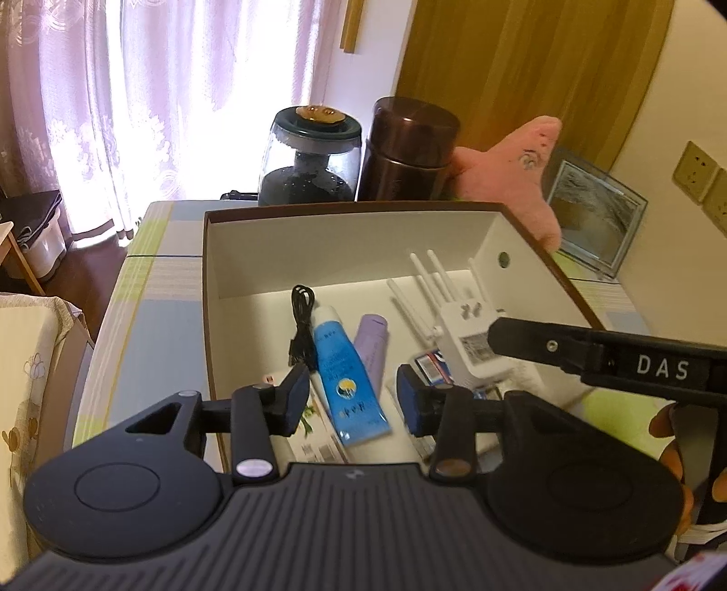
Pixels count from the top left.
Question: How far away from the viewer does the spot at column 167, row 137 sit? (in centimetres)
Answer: The depth is 112.4 centimetres.

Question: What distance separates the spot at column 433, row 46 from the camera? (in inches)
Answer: Its depth is about 13.9 inches.

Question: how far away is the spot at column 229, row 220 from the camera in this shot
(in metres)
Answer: 0.286 metres.

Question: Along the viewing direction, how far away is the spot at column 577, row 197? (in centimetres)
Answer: Somewhere near 49.8 centimetres.

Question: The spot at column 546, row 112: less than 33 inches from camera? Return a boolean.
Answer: true

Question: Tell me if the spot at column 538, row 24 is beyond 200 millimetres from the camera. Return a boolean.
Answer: true

